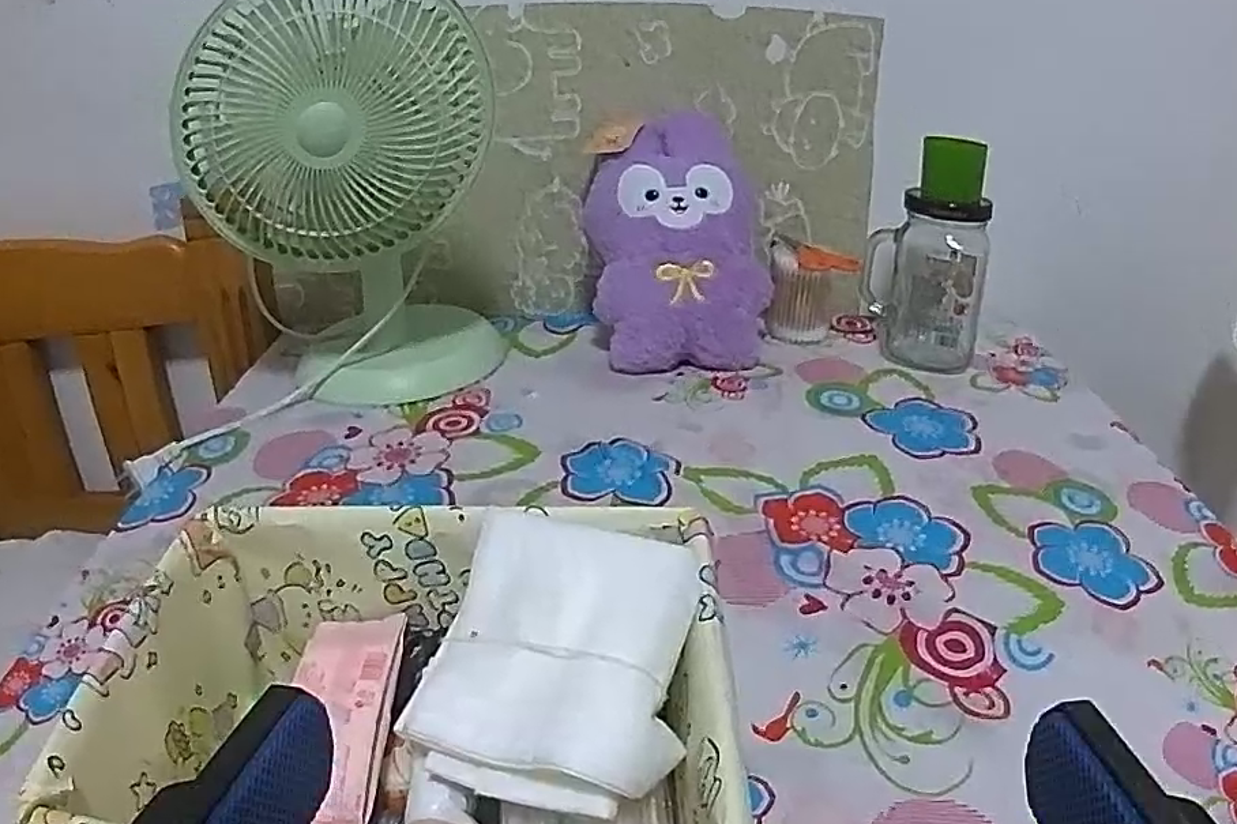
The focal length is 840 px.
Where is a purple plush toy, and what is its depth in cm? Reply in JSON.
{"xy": [668, 213], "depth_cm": 64.5}
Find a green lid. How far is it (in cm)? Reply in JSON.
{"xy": [955, 164], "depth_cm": 60.8}
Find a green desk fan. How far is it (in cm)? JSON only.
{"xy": [335, 83], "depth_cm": 46.0}
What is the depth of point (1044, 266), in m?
0.795
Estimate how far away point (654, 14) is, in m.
0.663
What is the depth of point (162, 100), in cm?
63.9
